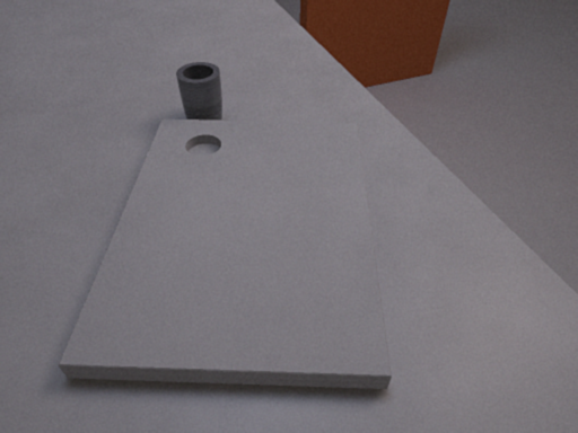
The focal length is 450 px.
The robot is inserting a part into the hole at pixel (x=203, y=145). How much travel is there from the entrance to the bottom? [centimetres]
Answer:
0.8 centimeters.
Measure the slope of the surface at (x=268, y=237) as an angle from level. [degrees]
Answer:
0°.
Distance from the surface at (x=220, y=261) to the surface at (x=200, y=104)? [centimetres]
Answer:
14.9 centimeters.
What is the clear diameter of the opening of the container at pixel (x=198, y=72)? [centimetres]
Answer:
2.3 centimeters.
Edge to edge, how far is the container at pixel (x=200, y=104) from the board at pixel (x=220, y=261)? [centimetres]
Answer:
0.8 centimeters.
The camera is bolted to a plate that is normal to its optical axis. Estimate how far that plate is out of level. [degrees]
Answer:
45°.
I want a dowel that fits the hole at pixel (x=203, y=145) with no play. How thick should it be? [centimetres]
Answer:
2.5 centimeters.
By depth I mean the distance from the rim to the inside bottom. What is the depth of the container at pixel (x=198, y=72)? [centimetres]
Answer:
3.7 centimeters.
